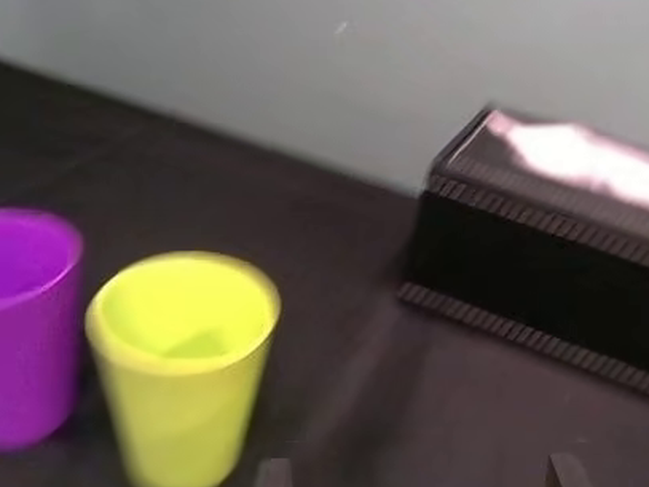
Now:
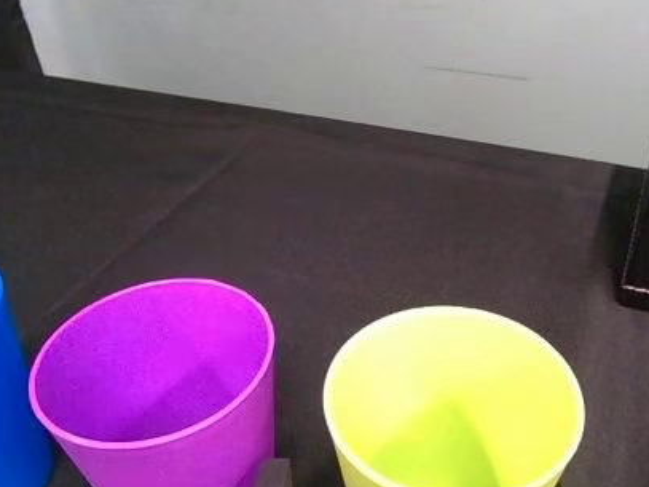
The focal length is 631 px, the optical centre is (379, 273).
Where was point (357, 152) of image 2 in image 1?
[227, 158]
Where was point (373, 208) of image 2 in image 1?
[224, 205]
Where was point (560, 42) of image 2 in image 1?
[438, 95]
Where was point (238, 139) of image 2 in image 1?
[125, 132]
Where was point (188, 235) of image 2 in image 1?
[57, 203]
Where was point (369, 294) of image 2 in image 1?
hidden
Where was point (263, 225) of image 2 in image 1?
[125, 205]
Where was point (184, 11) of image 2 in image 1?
[112, 10]
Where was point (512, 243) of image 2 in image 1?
[329, 248]
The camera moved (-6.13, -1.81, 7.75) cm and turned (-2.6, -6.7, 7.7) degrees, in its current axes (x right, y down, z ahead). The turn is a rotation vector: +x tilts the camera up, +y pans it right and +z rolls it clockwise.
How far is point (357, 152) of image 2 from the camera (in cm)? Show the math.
Same point in image 1: (227, 158)
Lens distortion: small
With the camera's turn undone = (227, 158) rotated by (2.6, 6.7, -7.7) degrees = (286, 147)
Parallax in x = 286 - 357 = -71 px
Pixels from centre = 286 - 379 = -93 px
Depth = (focal length × move right - pixels from centre × move ahead) / parallax = (631 × (-6.13) - (-93) × 7.75) / (-71) = (-3868.03 - (-720.75)) / (-71) = -3147.28 / (-71) = 44.3 cm
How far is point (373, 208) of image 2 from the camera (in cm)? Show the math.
Same point in image 1: (224, 205)
Lens distortion: small
With the camera's turn undone = (224, 205) rotated by (2.6, 6.7, -7.7) degrees = (290, 194)
Parallax in x = 290 - 373 = -83 px
Pixels from centre = 290 - 379 = -89 px
Depth = (focal length × move right - pixels from centre × move ahead) / parallax = (631 × (-6.13) - (-89) × 7.75) / (-83) = (-3868.03 - (-689.75)) / (-83) = -3178.28 / (-83) = 38.3 cm
